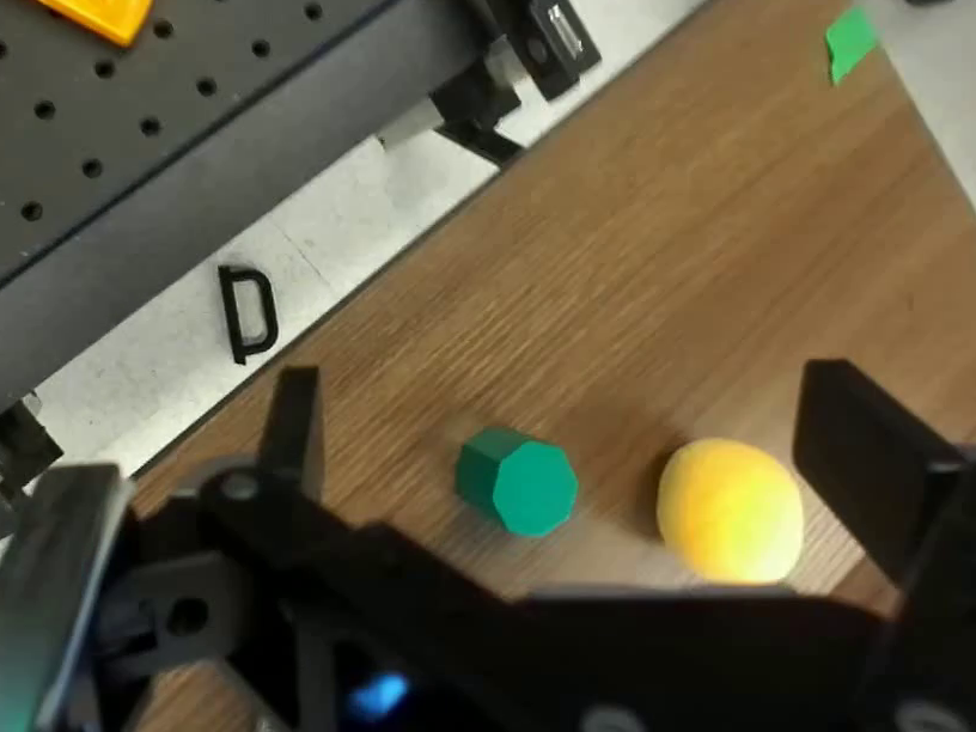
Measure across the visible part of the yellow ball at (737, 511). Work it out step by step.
True size ≈ 5.9 cm
Edges: (657, 511), (801, 511)
Size in the image = 801 - 657 = 144 px
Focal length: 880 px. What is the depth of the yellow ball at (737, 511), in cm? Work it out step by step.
Depth = focal length · true size / size in the image = 880 · 5.9 / 144 = 36.1 cm
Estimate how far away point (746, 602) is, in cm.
9.7
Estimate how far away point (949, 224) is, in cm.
46.6
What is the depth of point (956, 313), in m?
0.471
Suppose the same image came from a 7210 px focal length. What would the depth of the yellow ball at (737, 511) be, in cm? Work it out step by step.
Depth = focal length · true size / size in the image = 7210 · 5.9 / 144 = 295.4 cm
